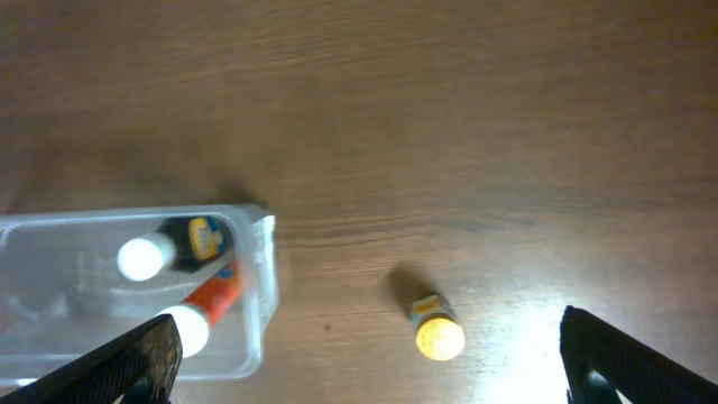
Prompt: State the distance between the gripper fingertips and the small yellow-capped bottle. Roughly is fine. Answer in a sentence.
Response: The separation between the fingertips and the small yellow-capped bottle measures 24 cm.

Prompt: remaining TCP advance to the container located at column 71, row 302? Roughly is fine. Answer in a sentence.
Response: Counting only the direction the gripper points, the container located at column 71, row 302 is ahead of the jaw tips by 23 cm.

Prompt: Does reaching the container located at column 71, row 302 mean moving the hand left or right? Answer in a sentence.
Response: To line up with the container located at column 71, row 302, the gripper must shift left.

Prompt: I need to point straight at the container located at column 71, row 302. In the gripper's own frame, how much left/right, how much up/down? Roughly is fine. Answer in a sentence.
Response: The alignment correction needed for the container located at column 71, row 302 in the tool frame is 30 cm to the left and 19 cm down.

